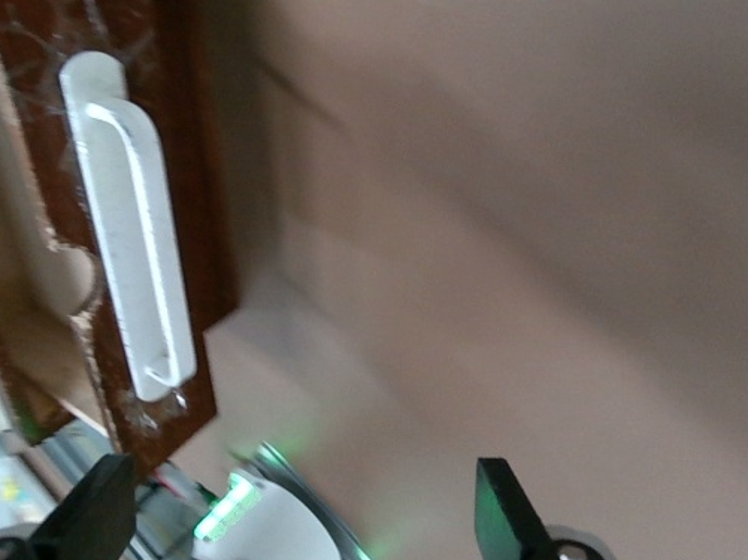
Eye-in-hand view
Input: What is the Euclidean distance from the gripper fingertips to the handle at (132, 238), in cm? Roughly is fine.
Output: 19
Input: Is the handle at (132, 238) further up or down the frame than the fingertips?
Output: up
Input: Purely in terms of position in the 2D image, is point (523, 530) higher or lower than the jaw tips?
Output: lower
